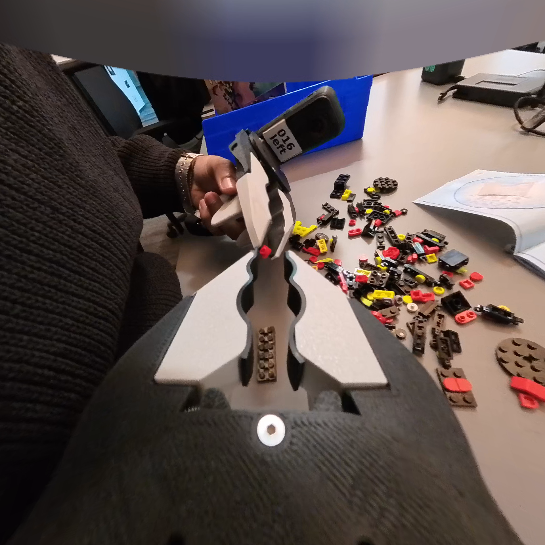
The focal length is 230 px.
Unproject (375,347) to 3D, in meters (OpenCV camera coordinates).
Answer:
(0.033, 0.024, 0.073)

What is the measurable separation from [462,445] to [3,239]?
170 mm

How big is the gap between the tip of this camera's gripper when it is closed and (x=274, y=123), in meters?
0.169

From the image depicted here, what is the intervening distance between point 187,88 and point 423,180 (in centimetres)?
98.4

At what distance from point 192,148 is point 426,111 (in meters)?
0.900

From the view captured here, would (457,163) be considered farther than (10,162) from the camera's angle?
Yes

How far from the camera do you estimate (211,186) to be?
0.262 m

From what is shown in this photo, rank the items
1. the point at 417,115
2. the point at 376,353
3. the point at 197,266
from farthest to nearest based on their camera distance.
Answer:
the point at 417,115, the point at 197,266, the point at 376,353

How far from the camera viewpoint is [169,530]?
3.8 centimetres

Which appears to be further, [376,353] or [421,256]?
[421,256]

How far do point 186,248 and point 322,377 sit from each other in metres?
0.310

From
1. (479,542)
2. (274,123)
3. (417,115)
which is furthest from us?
(417,115)

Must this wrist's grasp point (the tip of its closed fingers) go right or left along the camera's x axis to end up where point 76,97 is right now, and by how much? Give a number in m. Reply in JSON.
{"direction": "left", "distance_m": 0.158}

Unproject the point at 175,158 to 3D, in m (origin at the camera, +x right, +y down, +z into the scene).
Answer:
(-0.118, -0.140, 0.280)

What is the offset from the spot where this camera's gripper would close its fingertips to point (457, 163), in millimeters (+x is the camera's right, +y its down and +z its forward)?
(252, -134, 159)

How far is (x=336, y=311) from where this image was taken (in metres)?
0.087

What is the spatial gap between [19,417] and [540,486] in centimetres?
25.0

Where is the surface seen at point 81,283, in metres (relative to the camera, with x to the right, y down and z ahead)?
(-0.105, 0.006, 0.126)

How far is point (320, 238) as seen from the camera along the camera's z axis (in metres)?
0.272

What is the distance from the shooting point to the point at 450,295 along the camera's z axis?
0.627 feet

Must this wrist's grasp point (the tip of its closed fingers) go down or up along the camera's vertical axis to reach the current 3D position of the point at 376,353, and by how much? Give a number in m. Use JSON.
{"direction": "down", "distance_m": 0.040}

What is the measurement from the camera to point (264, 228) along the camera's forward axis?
16.5 centimetres

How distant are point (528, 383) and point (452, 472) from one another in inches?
6.41

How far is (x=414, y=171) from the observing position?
0.323 m

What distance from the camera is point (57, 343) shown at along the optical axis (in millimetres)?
100

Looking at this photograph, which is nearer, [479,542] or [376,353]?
[479,542]

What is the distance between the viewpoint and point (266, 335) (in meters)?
0.214
